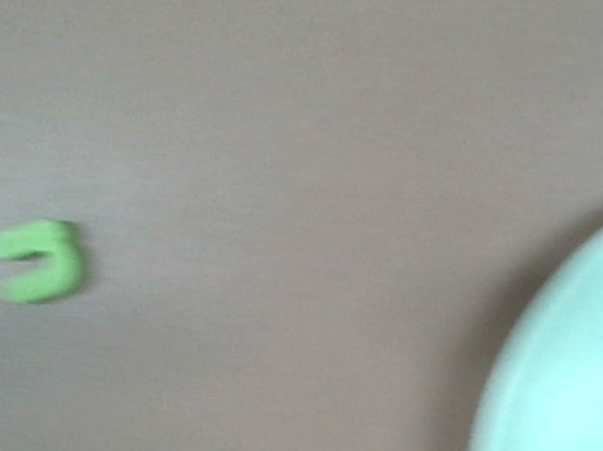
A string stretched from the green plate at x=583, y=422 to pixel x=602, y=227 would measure 6.3 centimeters.
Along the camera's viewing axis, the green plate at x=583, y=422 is 21.0 centimeters out.
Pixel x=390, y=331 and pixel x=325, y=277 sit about 2.7 centimeters from each other.
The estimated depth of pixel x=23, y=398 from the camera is 24.1 centimeters.
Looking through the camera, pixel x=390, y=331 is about 22.8 centimeters away.
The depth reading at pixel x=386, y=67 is 23.4 centimeters.
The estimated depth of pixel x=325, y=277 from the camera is 23.2 centimeters.
